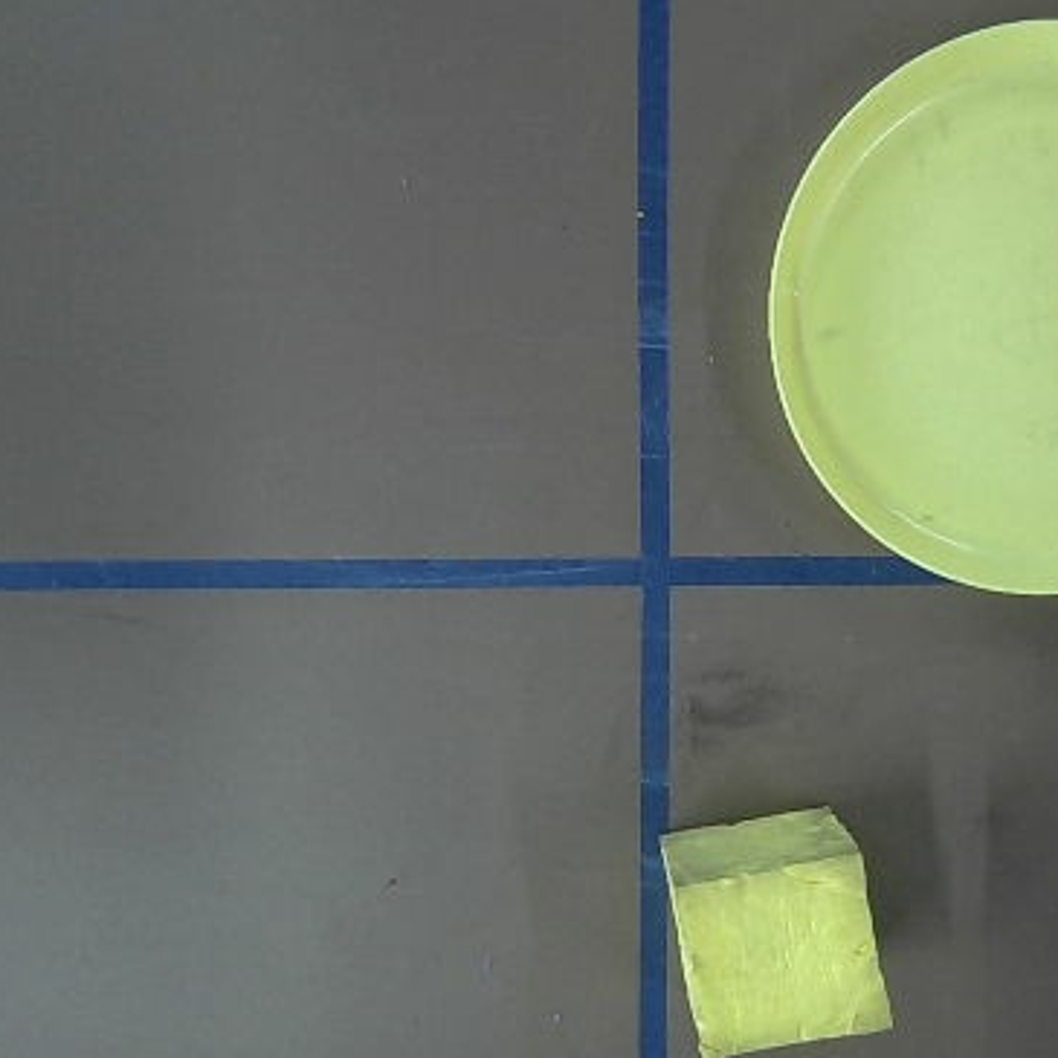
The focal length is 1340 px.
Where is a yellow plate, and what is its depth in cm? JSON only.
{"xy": [1047, 308], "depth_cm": 45.6}
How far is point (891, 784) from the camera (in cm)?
47.7
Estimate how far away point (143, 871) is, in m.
0.473
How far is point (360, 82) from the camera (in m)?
0.443
